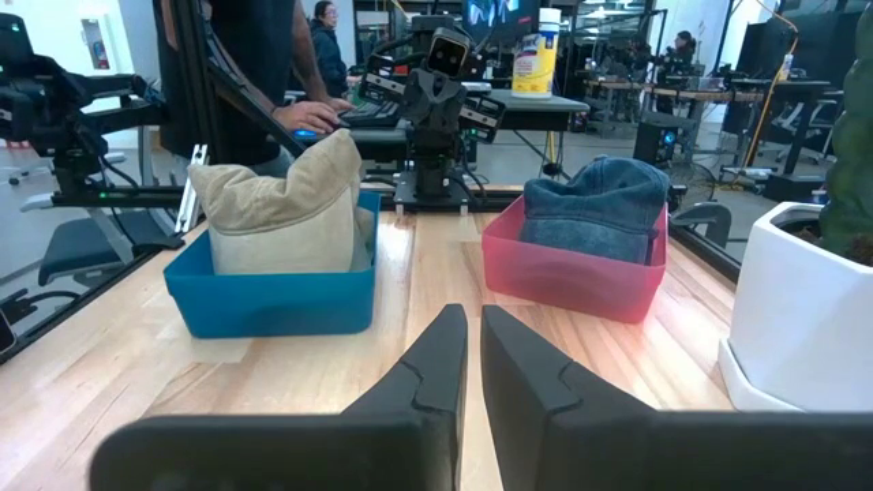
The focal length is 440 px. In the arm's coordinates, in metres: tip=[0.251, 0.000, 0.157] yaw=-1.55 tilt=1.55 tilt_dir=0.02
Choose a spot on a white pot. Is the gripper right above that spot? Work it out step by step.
White pot: at (795, 355)
Going straight down, the gripper lands: below the picture
Error right in the picture ≈ 0.231 m
Error up in the picture ≈ 0.147 m
Picture right, in the arm's axes = (cos(yaw), sin(yaw)) = (cos(-1.55), sin(-1.55)) = (0.021, -1.000)
Picture up, in the arm's axes = (-sin(yaw), cos(yaw)) = (1.000, 0.021)
Move = error right × picture right + error up × picture up = 0.231 × (0.021, -1.000) + 0.147 × (1.000, 0.021) = (0.152, -0.228) m
Target = tip + move = (0.251, 0.000) + (0.152, -0.228) = (0.403, -0.228) m
Distance to move = √(0.152² + (-0.228)²) = 0.274 m
Lined up (within 0.02 m)? 0.274 ≥ 0.02, so no
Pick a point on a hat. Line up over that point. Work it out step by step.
Hat: at (592, 216)
Going straight down, the gripper lands: below the picture
Error right in the picture ≈ 0.171 m
Error up in the picture ≈ 0.382 m
Picture right, in the arm's axes = (cos(yaw), sin(yaw)) = (cos(-1.55), sin(-1.55)) = (0.021, -1.000)
Picture up, in the arm's axes = (-sin(yaw), cos(yaw)) = (1.000, 0.021)
Move = error right × picture right + error up × picture up = 0.171 × (0.021, -1.000) + 0.382 × (1.000, 0.021) = (0.386, -0.163) m
Target = tip + move = (0.251, 0.000) + (0.386, -0.163) = (0.637, -0.163) m
Distance to move = √(0.386² + (-0.163)²) = 0.419 m
Lined up before moving (within 0.02 m)? 0.419 ≥ 0.02, so no
